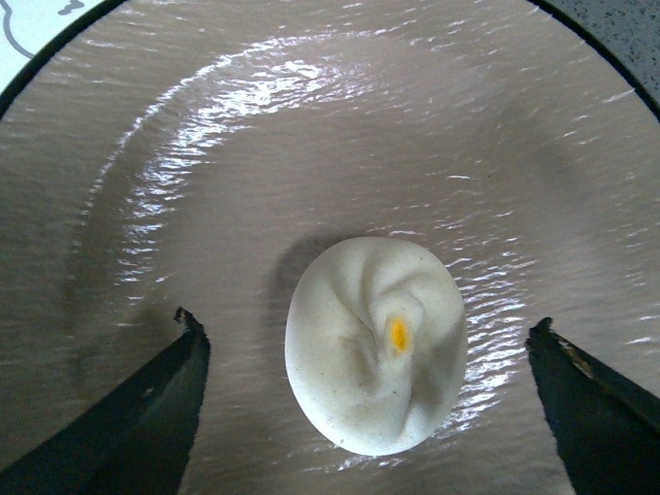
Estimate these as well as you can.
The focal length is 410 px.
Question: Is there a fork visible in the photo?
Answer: No, there is no fork visible in the photo.

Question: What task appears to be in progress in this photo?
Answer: The gripper appears to be positioned to pick up or put down the small item between its fingers.

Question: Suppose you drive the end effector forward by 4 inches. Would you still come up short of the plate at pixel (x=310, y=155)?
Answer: no

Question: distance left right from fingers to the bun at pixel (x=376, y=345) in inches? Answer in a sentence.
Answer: The arm's lateral step to align the jaws with the bun at pixel (x=376, y=345) is 0.1 inches right.

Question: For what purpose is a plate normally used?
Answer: A plate is normally used for holding or serving food.

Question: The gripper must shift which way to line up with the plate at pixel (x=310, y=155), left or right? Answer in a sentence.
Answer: In the photo, the plate at pixel (x=310, y=155) is found to the left of the gripper.

